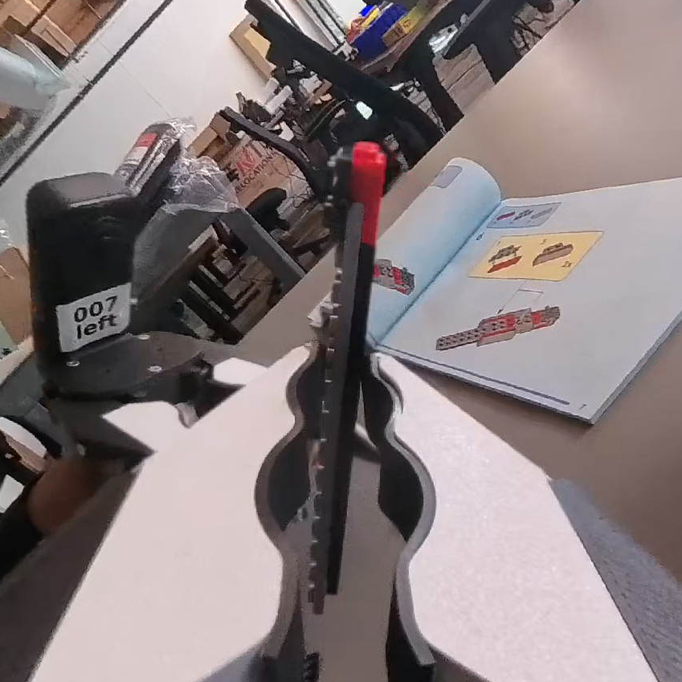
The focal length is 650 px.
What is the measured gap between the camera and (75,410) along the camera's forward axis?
0.932 ft

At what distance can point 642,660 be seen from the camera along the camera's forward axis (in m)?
0.066

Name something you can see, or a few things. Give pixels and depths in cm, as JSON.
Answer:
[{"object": "long grey studded lego plate", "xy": [336, 443], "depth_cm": 15.0}]

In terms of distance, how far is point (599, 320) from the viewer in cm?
26.1

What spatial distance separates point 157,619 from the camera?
0.071m

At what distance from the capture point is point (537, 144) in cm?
45.8

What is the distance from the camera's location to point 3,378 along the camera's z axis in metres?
1.939

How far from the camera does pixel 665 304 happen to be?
23.9 centimetres

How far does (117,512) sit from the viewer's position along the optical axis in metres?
0.087
